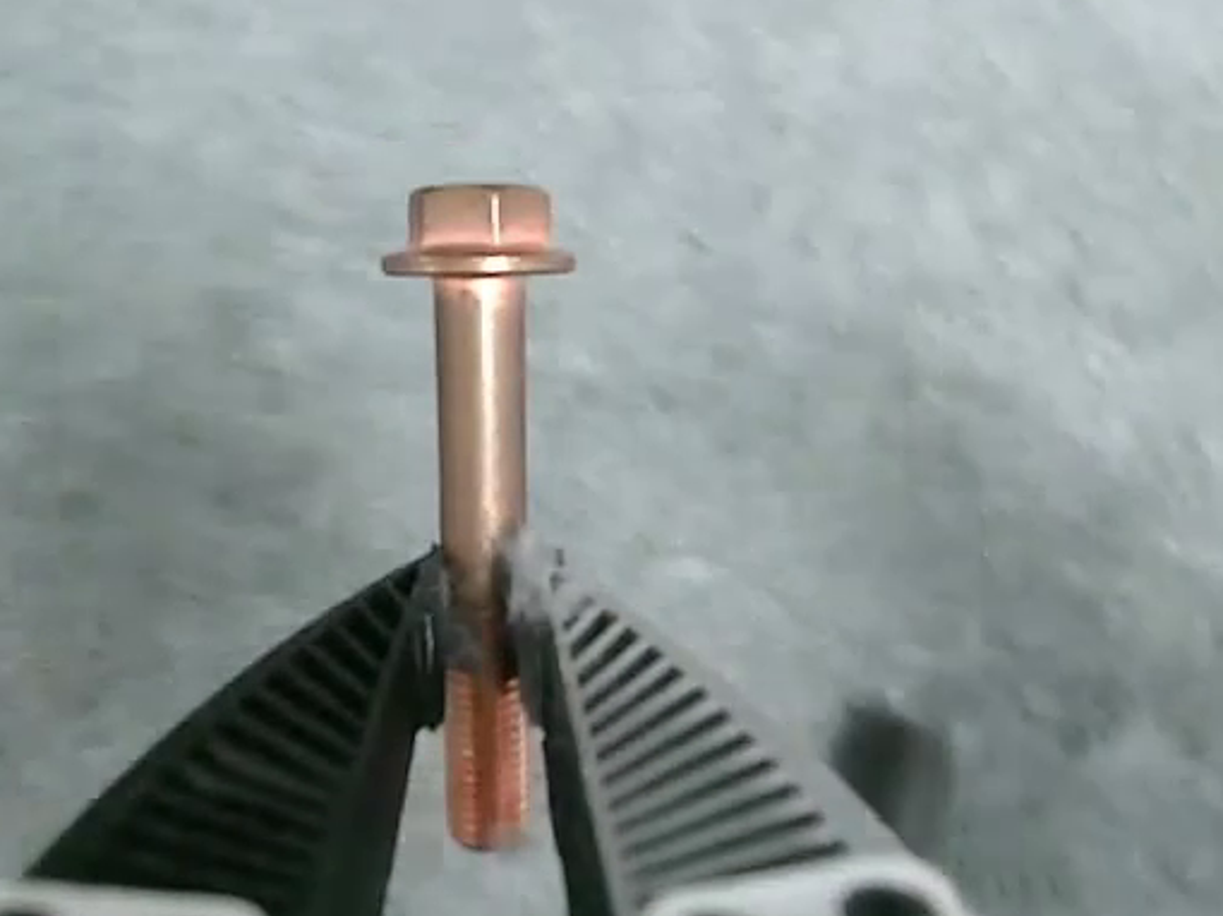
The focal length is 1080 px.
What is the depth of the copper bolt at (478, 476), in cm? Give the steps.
Actual span ≈ 8.1 cm
Edges: (478, 185), (478, 847)
Span in pixels = 847 − 185 = 662 px
Depth = focal length × actual span ÷ span in pixels = 1080 × 8.1 ÷ 662 = 13.2 cm
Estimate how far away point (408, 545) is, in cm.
28.7
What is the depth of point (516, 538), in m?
0.130
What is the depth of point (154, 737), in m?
0.269
